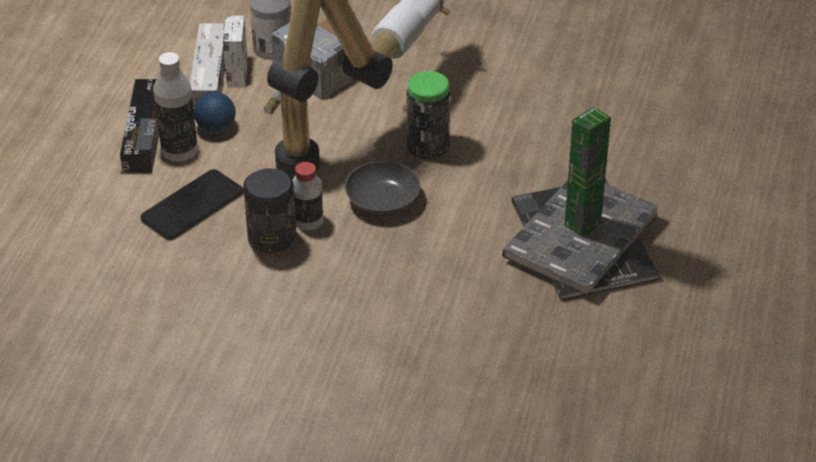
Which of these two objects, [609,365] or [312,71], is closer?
[609,365]

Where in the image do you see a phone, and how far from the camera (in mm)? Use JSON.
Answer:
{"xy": [191, 204], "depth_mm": 2802}

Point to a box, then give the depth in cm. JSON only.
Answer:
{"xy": [208, 61], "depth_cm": 301.5}

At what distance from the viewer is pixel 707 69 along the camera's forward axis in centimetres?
305.5

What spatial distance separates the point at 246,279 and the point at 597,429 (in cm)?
57.3

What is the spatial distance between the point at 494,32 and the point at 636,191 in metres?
0.46

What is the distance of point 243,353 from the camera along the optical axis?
258.3cm

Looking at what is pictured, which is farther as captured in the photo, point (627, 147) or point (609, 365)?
point (627, 147)

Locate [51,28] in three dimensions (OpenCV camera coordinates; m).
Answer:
(-0.613, -0.348, 3.146)

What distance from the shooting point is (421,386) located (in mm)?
2537

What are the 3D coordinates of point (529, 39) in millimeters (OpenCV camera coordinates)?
(207, -325, 3117)

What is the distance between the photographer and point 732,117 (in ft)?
9.72

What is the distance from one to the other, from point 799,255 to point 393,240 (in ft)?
1.99

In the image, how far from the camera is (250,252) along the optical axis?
2735 mm

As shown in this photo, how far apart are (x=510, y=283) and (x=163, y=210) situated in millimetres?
546

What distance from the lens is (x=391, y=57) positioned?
9.329 ft

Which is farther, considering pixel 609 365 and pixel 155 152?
pixel 155 152

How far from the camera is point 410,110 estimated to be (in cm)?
283.5

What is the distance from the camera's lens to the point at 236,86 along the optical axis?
3023 millimetres
